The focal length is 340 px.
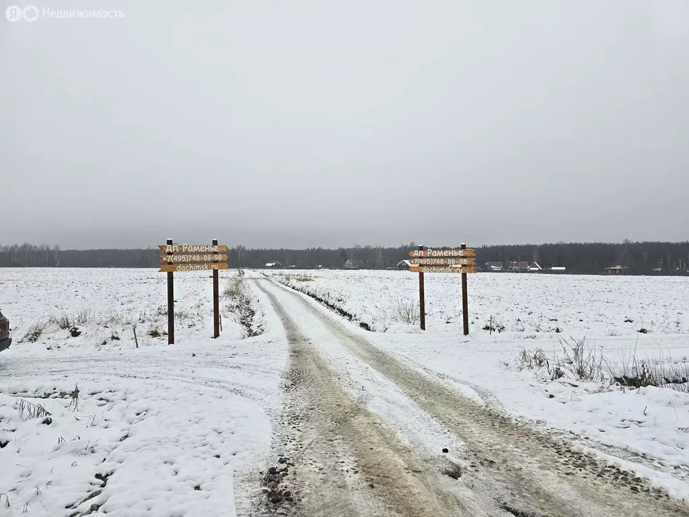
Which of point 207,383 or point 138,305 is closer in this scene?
point 207,383

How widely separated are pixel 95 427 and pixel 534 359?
8841 millimetres

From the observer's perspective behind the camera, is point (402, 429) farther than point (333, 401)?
No

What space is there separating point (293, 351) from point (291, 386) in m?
3.01

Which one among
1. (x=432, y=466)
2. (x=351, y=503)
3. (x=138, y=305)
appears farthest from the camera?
(x=138, y=305)

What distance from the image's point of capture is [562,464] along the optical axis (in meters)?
3.96

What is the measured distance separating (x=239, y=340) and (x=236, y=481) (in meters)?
8.33

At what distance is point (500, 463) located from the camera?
13.1ft

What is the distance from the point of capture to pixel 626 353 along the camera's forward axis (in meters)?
9.59

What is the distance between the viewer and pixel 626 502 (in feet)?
10.6

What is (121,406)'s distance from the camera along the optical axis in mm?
5570

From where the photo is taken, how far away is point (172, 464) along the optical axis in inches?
157

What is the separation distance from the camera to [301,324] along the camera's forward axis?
14047 millimetres

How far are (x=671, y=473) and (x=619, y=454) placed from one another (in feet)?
1.67

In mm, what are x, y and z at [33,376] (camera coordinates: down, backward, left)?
(2688, -7645, 7069)

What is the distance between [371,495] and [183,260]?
10276 mm

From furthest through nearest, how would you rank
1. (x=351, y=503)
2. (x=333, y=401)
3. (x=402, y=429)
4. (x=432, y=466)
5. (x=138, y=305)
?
(x=138, y=305), (x=333, y=401), (x=402, y=429), (x=432, y=466), (x=351, y=503)

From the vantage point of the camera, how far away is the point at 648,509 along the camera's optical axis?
3.11m

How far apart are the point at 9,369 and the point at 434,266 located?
12770 mm

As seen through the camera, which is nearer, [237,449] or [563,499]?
[563,499]

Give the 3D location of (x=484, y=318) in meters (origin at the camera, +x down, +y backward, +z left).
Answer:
(2.71, -15.09, -6.28)

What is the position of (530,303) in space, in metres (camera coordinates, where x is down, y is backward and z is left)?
(2.88, -21.61, -11.97)

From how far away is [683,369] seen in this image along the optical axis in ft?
25.9
